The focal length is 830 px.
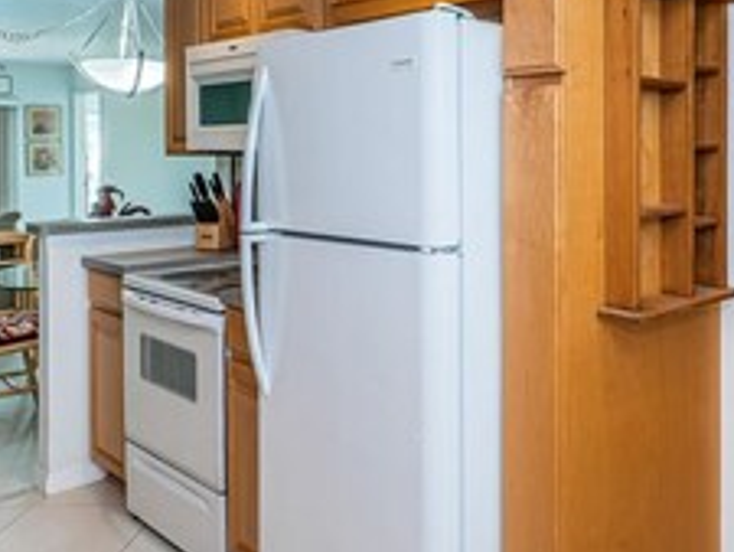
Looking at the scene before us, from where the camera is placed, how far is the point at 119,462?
11.6ft

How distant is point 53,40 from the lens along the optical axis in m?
7.64

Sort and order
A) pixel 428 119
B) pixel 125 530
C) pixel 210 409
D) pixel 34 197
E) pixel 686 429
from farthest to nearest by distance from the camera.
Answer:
pixel 34 197, pixel 125 530, pixel 210 409, pixel 686 429, pixel 428 119

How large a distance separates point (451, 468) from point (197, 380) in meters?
1.25

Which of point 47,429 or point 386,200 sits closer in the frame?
point 386,200

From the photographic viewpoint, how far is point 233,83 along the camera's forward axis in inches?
124

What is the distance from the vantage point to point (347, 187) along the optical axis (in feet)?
6.12

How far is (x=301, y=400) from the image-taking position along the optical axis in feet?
6.84

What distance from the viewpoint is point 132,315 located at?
3.22 meters

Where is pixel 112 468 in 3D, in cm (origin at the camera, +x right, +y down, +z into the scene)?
(-93, 73, 361)

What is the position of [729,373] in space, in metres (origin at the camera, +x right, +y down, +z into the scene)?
(0.93, 0.25, 2.00)

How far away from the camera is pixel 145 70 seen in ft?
13.2

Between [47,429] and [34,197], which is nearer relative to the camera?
[47,429]

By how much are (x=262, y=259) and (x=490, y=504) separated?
82 cm

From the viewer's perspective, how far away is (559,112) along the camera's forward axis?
1.59 meters

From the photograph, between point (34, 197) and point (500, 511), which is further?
point (34, 197)

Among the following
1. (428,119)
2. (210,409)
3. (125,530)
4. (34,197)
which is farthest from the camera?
(34,197)

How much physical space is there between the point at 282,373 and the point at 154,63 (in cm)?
255

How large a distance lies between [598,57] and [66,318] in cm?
265

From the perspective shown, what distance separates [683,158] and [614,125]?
0.26 metres

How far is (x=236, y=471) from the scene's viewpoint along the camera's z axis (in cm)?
271

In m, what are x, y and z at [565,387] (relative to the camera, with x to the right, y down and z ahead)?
(0.41, 0.22, 1.65)

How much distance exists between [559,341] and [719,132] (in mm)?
686
